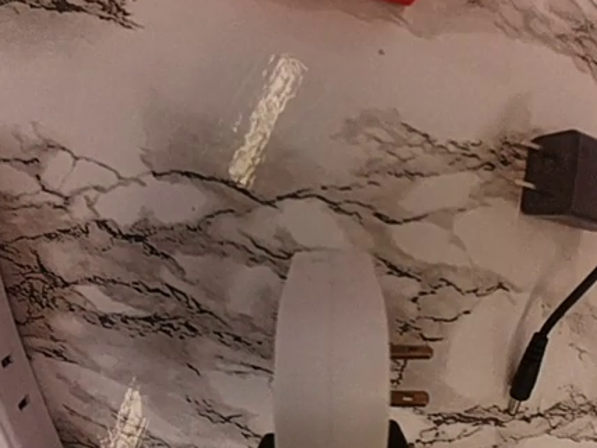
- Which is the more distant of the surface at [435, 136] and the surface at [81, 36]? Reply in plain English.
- Of the surface at [435, 136] and the surface at [81, 36], the more remote from the camera is the surface at [435, 136].
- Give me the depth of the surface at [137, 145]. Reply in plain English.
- The distance from the camera to the surface at [137, 145] comes out to 13.4 centimeters.
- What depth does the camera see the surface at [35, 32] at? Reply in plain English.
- From where the picture was taken, the surface at [35, 32] is about 12.7 centimeters away.
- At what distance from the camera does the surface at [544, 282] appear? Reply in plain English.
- From the look of it, the surface at [544, 282] is 16.0 centimeters from the camera.
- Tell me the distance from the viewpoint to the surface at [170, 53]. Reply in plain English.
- The distance between the lens and the surface at [170, 53] is 13.5 centimeters.
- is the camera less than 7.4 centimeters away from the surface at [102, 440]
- no
